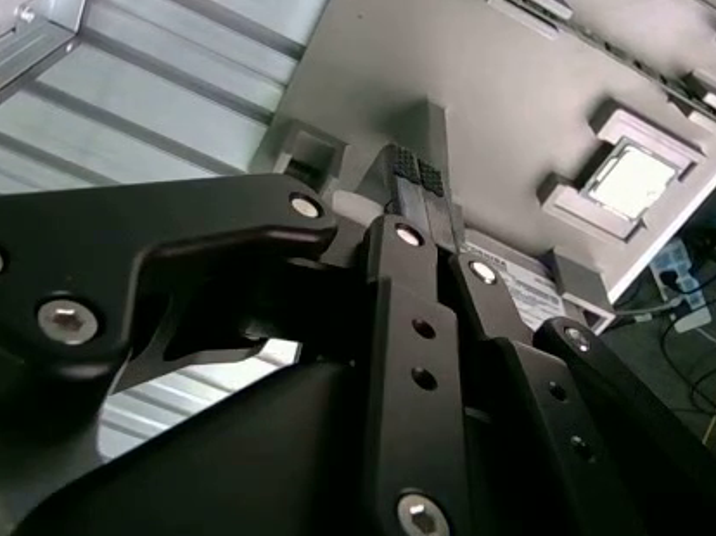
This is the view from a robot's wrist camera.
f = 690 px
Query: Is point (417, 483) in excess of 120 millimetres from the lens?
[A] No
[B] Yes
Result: A
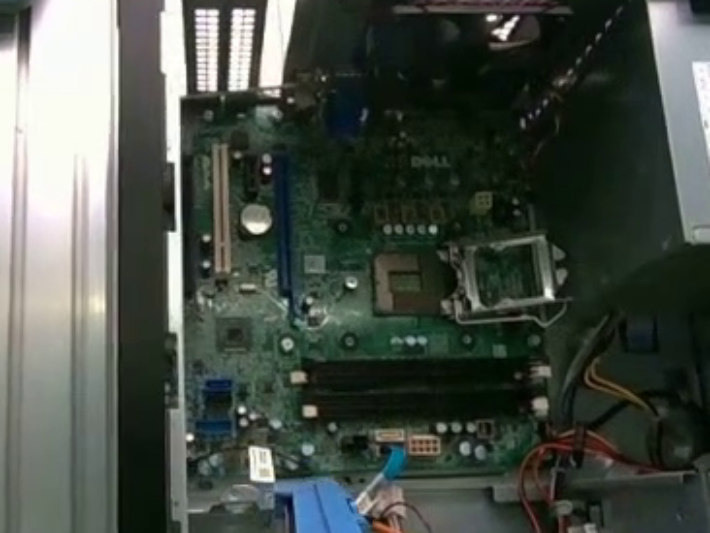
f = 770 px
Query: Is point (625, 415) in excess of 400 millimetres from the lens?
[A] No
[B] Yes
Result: B
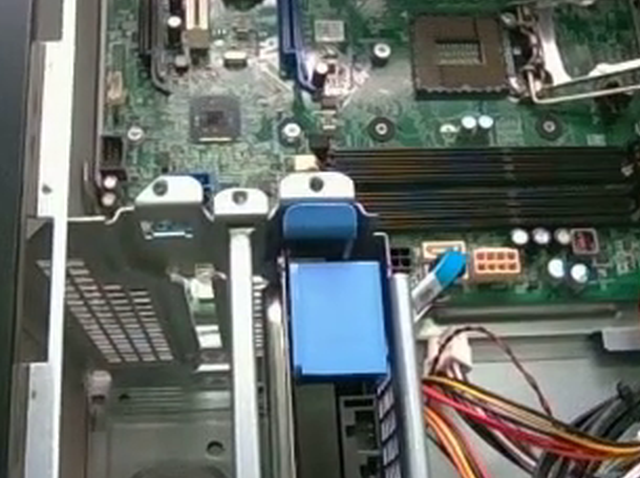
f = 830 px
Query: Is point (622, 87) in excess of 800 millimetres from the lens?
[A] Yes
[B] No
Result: B
